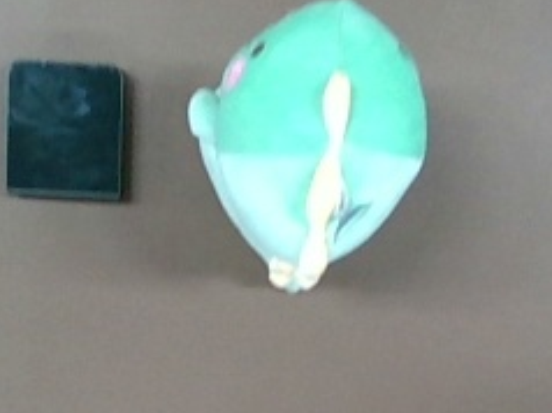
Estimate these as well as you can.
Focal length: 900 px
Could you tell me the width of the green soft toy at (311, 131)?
Roughly 11.7 cm.
